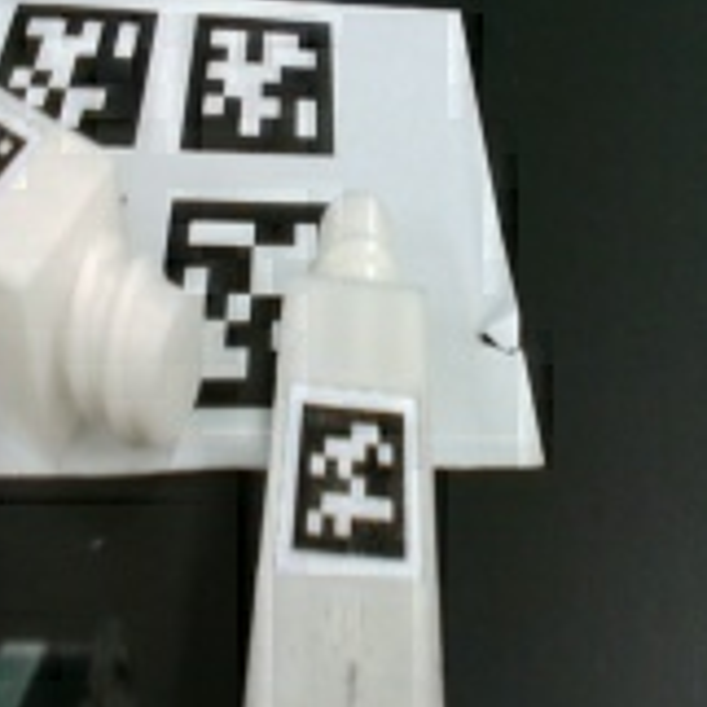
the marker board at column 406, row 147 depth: 8.8in
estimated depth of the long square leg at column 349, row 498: 4.9in
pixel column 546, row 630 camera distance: 5.9in
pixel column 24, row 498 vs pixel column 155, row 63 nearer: pixel column 24, row 498
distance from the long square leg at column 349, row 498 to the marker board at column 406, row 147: 4.5in
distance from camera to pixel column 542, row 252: 8.1in
